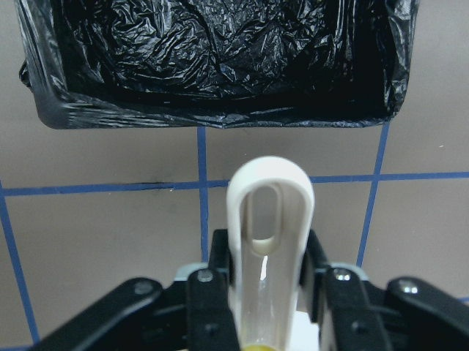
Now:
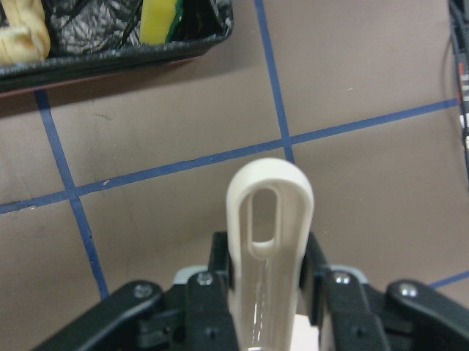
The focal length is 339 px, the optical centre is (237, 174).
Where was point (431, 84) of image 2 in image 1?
out of view
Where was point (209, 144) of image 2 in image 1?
[317, 168]
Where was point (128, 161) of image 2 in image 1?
hidden
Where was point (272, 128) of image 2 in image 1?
[368, 165]
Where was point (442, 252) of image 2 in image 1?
out of view
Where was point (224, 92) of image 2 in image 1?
hidden
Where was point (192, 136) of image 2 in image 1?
[306, 159]
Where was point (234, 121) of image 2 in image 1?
[342, 154]
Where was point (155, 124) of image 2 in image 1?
[281, 144]
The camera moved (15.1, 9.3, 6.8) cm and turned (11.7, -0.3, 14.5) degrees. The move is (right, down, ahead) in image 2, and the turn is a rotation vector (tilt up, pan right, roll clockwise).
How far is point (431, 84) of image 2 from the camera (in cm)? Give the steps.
Same point in image 1: out of view, so can't triangulate
Depth ≈ 44.8 cm
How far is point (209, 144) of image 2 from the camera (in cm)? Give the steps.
Same point in image 1: (317, 168)
Lens distortion: small
Corrected for the turn = (317, 168) rotated by (-11.7, 0.3, -14.5) degrees = (324, 217)
Disparity in x = 324 − 209 = 115 px
Pixels from centre = 324 − 237 = 87 px
Depth = (focal length × move right − pixels from centre × move ahead) ÷ disparity = (339 × 15.1 − 87 × 6.8) ÷ 115 = (5118.9 − 591.6) ÷ 115 = 4527.3 ÷ 115 = 39.4 cm
